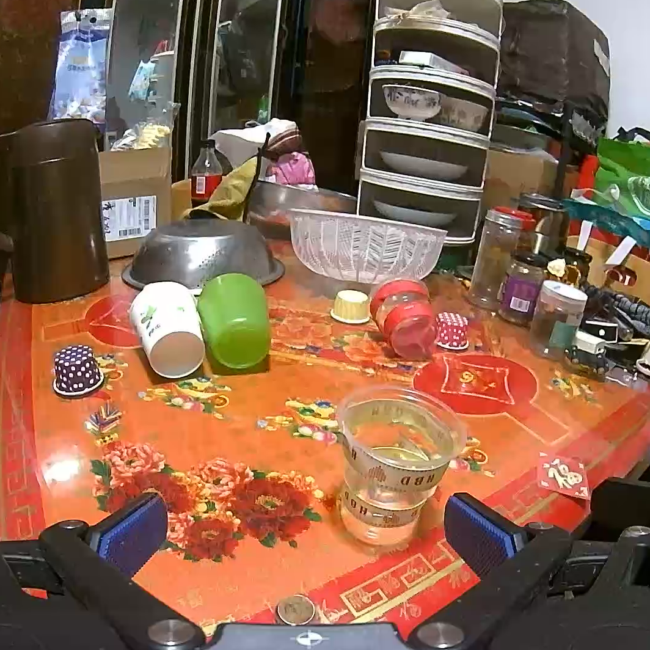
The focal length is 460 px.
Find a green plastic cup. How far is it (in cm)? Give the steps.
Pixel: (231, 306)
Edges: (202, 328), (267, 313)
Size in pixels = sqrt((267 - 202)^2 + (328 - 313)^2) = 67 px
True size: about 6.2 cm
Depth = focal length * true size / size in pixels = 460 * 6.2 / 67 = 42.6 cm
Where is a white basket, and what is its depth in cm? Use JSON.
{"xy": [357, 248], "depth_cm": 57.0}
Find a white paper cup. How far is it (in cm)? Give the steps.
Pixel: (164, 317)
Edges: (139, 337), (199, 322)
Size in pixels = sqrt((199 - 139)^2 + (337 - 322)^2) = 62 px
True size: about 5.7 cm
Depth = focal length * true size / size in pixels = 460 * 5.7 / 62 = 42.3 cm
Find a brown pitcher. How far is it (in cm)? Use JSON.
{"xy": [35, 176], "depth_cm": 48.0}
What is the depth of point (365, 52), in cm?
125.5
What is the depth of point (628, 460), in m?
0.357
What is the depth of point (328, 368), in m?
0.456
